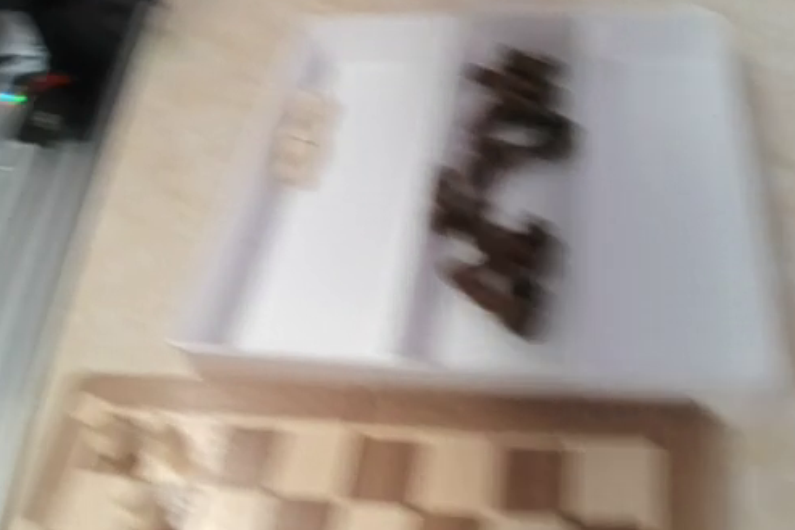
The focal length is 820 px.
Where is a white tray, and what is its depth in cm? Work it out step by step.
Position in the image: (321, 277)
Edges: (230, 202), (762, 202)
Size in the image = 762 − 230 = 532 px
True size ≈ 28.6 cm
Depth = focal length × true size / size in the image = 820 × 28.6 / 532 = 44.1 cm
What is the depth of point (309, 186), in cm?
47.7
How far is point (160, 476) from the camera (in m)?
0.338
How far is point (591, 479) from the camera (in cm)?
29.5
